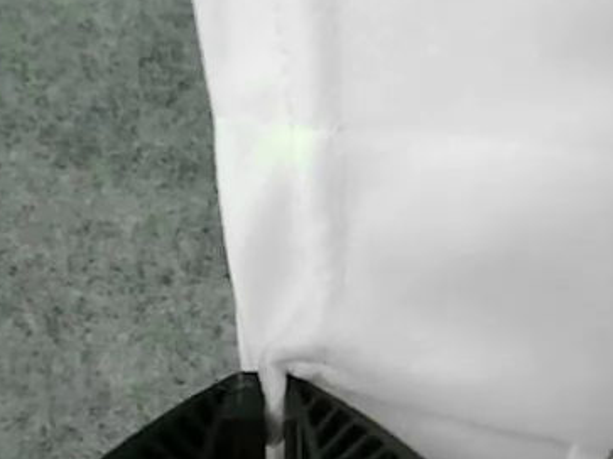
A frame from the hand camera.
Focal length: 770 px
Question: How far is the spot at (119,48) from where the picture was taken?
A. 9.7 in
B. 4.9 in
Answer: B.

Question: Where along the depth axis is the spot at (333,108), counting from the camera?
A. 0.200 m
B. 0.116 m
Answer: B.

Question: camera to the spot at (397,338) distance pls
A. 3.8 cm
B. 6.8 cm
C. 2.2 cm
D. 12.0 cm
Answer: D.

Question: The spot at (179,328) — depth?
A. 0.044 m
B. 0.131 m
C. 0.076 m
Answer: B.

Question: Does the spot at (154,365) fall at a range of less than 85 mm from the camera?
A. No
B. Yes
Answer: A.

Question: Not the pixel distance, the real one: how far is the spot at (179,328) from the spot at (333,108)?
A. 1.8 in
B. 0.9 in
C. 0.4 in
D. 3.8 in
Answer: A.

